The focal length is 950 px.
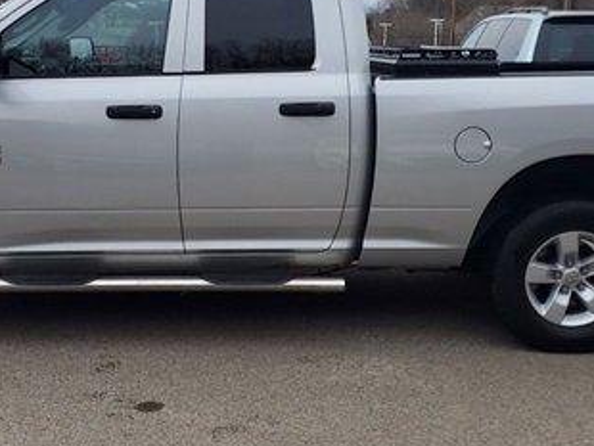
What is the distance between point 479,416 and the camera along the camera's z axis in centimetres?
434

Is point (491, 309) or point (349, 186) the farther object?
point (491, 309)

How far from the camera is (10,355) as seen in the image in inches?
193

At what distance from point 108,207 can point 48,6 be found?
1097 millimetres

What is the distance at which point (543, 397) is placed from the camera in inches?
181

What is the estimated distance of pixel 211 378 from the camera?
468 cm

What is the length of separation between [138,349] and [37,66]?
1583mm

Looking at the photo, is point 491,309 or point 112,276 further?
point 491,309

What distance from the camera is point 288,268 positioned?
16.8ft

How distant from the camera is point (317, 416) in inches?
168

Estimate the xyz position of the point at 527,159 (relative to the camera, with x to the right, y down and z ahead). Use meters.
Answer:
(1.18, -0.33, 4.97)

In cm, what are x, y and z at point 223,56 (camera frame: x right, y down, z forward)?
(-39, -87, 493)

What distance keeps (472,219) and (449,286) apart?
154cm

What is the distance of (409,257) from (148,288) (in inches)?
54.8

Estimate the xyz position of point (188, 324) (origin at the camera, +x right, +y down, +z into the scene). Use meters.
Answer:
(-0.62, 0.58, 5.46)

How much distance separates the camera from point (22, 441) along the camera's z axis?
394 centimetres

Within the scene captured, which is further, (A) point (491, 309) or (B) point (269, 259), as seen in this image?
(A) point (491, 309)

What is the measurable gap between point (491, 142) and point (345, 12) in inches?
40.0

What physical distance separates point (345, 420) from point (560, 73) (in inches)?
85.2

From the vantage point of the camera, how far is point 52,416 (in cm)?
419

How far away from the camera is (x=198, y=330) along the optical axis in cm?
537
